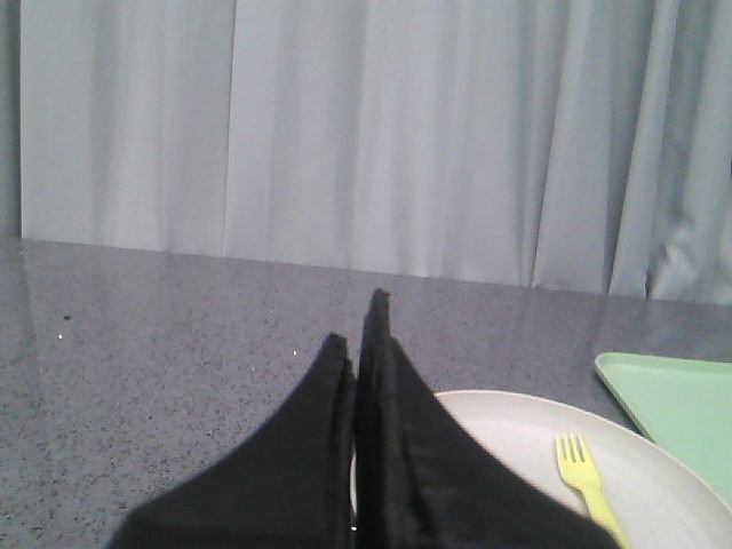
In camera coordinates, the spot at pixel column 675, row 110 has a depth of 756 millimeters.
Relative to the camera, the spot at pixel column 165, row 207 sits at a depth of 795 millimeters.
Along the camera's viewing axis, the spot at pixel column 567, row 411 is 435 millimeters out.
Seen from the camera, the spot at pixel column 498, row 74 lies at a depth of 749 millimeters.
In camera coordinates, the spot at pixel column 400, row 18 has a depth of 734 millimeters.
In this photo, of the spot at pixel column 252, row 318 and the spot at pixel column 288, row 71, the one closer to the camera is the spot at pixel column 252, row 318.
